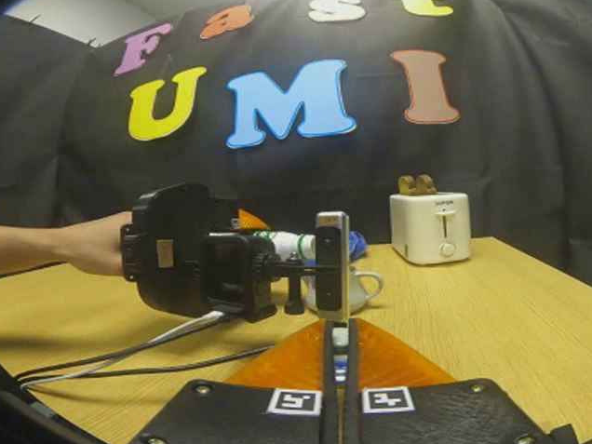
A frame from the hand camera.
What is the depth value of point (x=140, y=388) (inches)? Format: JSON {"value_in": 7}
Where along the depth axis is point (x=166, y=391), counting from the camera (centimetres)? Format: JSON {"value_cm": 18}
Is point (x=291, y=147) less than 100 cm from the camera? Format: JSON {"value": true}
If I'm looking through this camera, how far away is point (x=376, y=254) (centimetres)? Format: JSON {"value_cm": 63}
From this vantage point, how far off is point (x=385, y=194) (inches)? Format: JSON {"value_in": 28}
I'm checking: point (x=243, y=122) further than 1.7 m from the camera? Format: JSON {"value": false}
